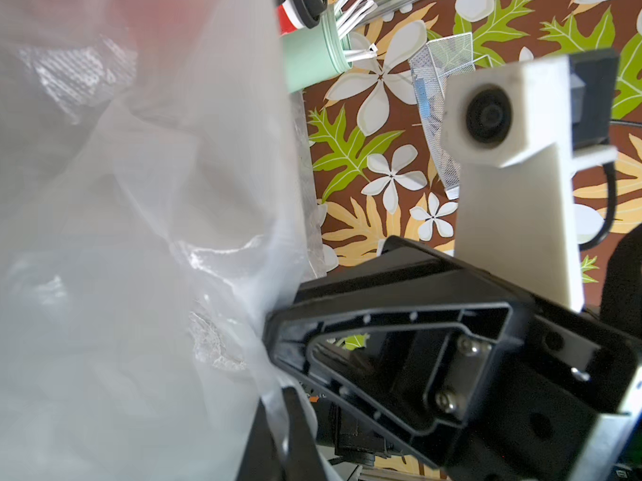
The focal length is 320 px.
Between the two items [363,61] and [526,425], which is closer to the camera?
[526,425]

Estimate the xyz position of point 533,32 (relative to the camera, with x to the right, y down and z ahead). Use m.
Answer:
(0.416, -0.391, 0.684)

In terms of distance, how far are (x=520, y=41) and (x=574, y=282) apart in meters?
0.76

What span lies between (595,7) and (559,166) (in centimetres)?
78.8

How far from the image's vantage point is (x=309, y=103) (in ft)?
2.80

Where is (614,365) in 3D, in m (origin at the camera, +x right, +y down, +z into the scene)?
(0.081, 0.033, 0.103)

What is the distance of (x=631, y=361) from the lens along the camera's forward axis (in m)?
0.10

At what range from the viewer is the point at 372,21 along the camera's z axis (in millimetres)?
797

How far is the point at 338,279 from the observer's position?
12.8 cm

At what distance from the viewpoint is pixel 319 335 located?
4.39 inches

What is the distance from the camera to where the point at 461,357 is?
118mm

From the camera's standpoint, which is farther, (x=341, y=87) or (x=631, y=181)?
(x=341, y=87)

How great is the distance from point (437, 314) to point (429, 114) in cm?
62.2

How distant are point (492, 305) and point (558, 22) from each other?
805mm

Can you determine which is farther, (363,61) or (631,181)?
(363,61)

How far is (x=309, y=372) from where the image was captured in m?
0.12

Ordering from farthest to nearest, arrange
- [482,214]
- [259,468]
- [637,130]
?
[637,130], [482,214], [259,468]

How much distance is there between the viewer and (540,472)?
0.11 m

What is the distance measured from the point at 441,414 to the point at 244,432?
11.1 centimetres

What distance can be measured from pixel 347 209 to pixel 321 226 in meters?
0.08

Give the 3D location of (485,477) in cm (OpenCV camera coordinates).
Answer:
(5.3, 7.3, 11.6)

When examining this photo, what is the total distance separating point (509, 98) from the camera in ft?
0.38

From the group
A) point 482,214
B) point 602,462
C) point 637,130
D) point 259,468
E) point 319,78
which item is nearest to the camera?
point 259,468
